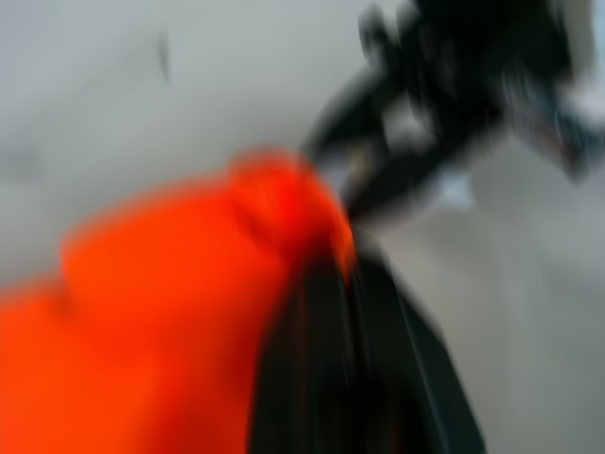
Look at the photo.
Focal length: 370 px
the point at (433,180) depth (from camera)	13.2 cm
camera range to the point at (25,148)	22.5 cm
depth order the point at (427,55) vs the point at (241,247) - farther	the point at (427,55)
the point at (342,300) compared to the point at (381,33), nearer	the point at (342,300)
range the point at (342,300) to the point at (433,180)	8.1 cm
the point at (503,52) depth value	12.0 cm
